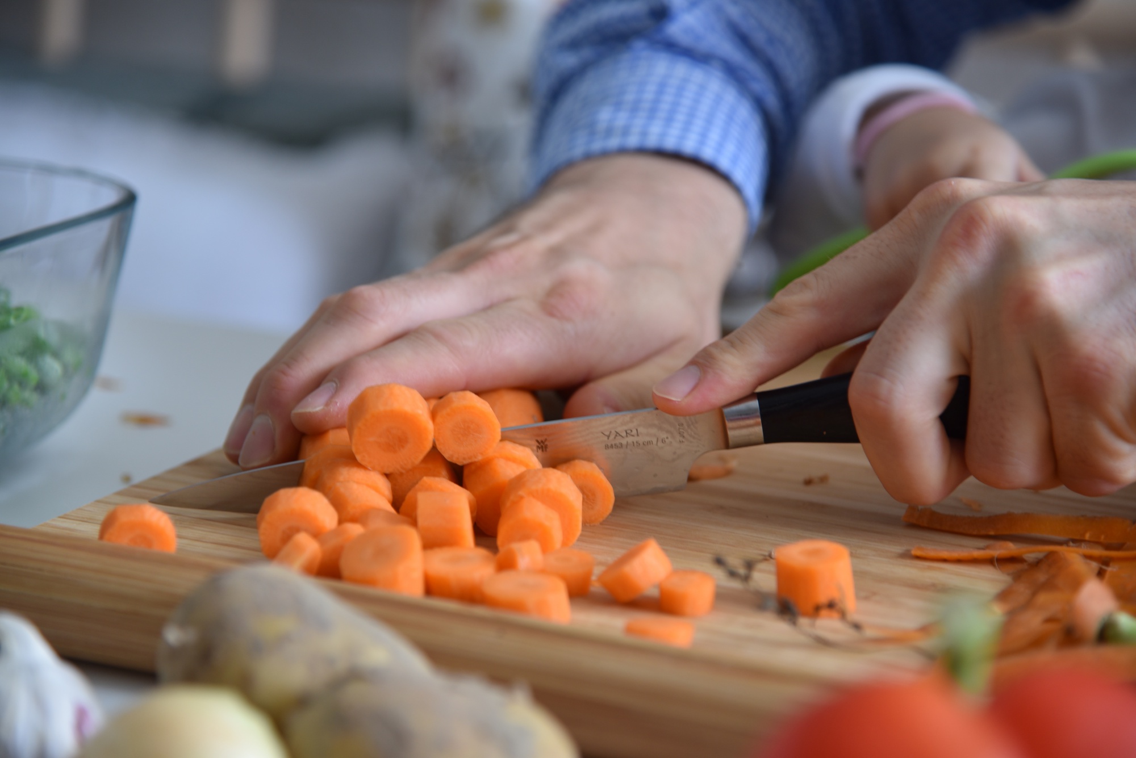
Query: Estimate the physical length of the kitchen knife near 628,442 from the picture. I need it in inches.
Result: About 10.8 inches, I think.
Query: Estimate the physical length of the sliced carrot round near 528,595 from the picture. I need it in inches.
Result: About 1.0 inches, I think.
Query: will need to grip the kitchen knife near 628,442, how wide is it
I need it in inches.
Result: About 1.1 inches, judging by the image.
Query: Tell me the distance from the viewpoint to the kitchen knife near 628,442. I need it in inches.
Result: About 19.9 inches.
Query: distance camera the sliced carrot round near 528,595
I need it in inches.
Result: It's about 16.0 inches away.
